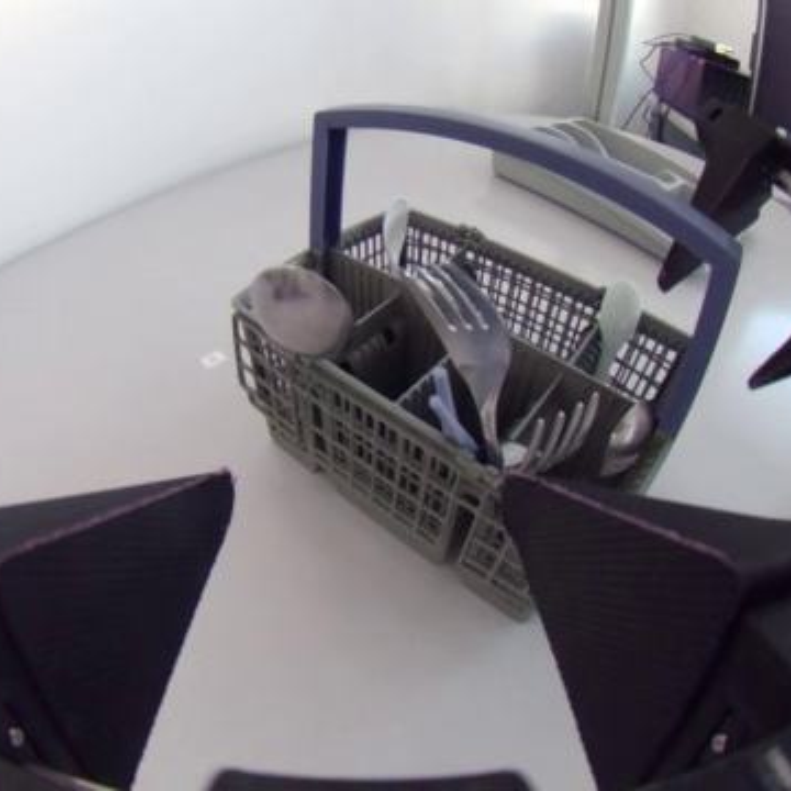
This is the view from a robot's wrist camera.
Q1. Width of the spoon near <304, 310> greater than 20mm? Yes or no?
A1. yes

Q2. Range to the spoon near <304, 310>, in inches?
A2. 9.2in

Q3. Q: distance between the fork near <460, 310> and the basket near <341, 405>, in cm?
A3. 7.5cm

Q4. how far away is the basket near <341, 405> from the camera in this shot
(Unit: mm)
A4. 243mm

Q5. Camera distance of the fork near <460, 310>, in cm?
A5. 21.3cm

